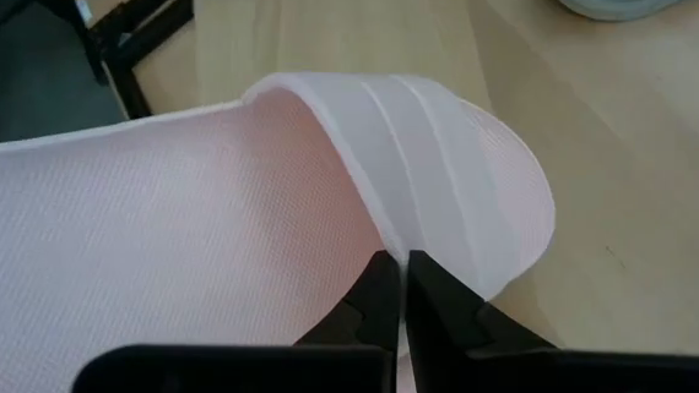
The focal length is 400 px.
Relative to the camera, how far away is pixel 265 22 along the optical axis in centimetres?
28.2

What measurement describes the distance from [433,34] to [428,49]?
1.0cm

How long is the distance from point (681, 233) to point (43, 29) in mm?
2592

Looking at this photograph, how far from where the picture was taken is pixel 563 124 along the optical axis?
0.346m

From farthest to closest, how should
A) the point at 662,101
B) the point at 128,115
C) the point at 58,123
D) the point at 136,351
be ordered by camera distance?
the point at 58,123, the point at 128,115, the point at 662,101, the point at 136,351

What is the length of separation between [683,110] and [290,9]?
1.074 ft

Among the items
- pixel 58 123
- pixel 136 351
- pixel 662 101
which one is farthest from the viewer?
pixel 58 123

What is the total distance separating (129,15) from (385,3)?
1.380 feet

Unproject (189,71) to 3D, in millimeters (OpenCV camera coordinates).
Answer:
(-195, -153, 490)

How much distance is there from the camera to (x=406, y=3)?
0.250 m

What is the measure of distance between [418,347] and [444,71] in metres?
0.185

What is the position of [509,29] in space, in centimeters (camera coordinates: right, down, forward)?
(15.6, -16.3, 38.0)

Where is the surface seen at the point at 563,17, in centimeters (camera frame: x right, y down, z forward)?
(20.2, -16.9, 36.6)

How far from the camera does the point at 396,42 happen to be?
24.6cm

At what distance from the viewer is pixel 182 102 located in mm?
482

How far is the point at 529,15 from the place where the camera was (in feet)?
1.238

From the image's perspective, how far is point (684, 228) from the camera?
30.0 cm

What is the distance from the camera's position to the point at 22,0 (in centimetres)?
206.3

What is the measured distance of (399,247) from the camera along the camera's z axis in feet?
0.347

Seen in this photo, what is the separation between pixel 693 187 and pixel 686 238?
4.1 centimetres

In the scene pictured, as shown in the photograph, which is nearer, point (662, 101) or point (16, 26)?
point (662, 101)

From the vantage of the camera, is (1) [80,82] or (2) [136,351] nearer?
(2) [136,351]

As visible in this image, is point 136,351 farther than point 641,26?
No
